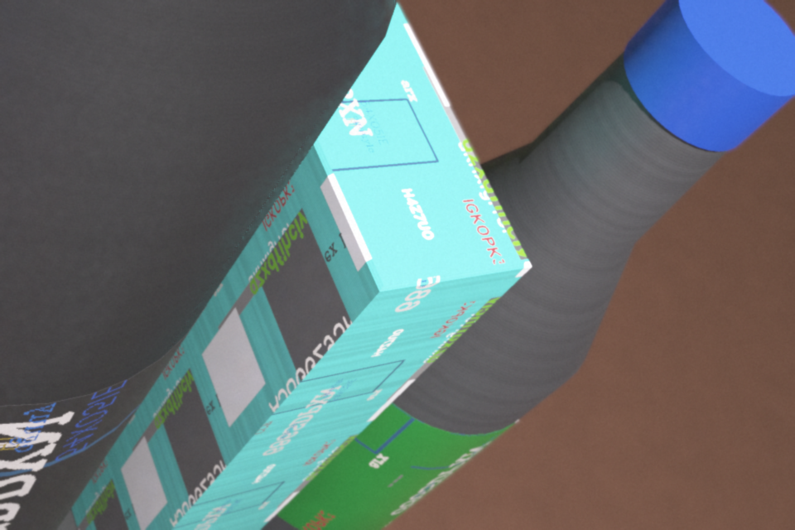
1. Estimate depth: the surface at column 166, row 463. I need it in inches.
11.2 in
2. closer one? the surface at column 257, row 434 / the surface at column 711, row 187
the surface at column 257, row 434
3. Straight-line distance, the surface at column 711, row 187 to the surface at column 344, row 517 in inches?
77.8 in
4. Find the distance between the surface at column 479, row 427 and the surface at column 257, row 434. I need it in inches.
2.4 in
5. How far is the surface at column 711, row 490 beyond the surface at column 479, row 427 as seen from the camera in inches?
58.3 in
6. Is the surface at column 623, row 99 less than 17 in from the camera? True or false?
true
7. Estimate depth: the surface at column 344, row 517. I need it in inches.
12.8 in
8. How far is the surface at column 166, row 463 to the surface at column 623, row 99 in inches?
5.7 in
